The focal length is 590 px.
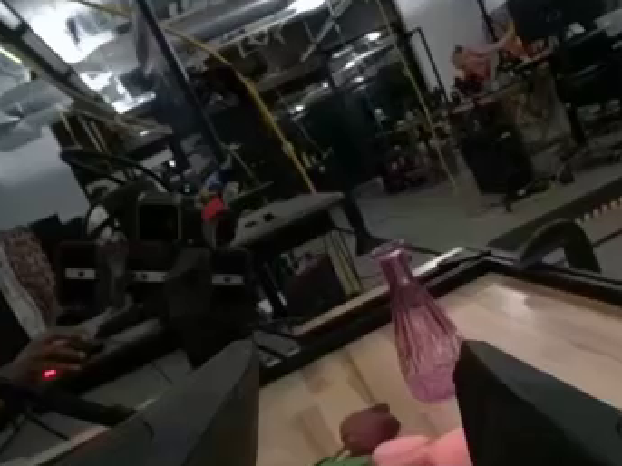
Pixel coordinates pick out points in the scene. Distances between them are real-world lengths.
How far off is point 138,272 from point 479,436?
0.53 m

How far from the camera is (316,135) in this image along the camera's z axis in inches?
223.19

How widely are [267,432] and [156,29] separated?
0.75 m

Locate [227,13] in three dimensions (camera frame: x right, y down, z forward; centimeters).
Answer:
(-75.1, -196.5, 535.2)

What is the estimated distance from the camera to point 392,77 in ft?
18.55

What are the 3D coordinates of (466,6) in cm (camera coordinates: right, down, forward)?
(143.5, -208.4, 550.2)

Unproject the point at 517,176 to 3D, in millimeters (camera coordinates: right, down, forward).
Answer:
(1701, -460, 4866)

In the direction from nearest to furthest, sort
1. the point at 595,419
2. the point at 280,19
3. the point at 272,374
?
the point at 595,419 < the point at 272,374 < the point at 280,19

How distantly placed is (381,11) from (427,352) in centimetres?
549.4

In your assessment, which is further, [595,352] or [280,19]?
[280,19]

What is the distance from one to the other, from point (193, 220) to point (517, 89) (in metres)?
4.92

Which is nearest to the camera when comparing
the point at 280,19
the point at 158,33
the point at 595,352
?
the point at 595,352

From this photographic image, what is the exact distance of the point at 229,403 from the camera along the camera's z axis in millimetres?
77

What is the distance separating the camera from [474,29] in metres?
5.53

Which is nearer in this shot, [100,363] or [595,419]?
[595,419]

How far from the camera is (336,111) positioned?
565.5cm

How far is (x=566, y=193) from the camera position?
421.7 centimetres

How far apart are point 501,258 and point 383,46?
16.900ft

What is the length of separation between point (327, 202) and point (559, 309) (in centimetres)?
63.1

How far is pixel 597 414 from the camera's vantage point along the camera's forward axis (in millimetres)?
74

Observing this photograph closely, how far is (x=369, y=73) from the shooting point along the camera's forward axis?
5.63 metres

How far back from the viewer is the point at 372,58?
561.7 centimetres
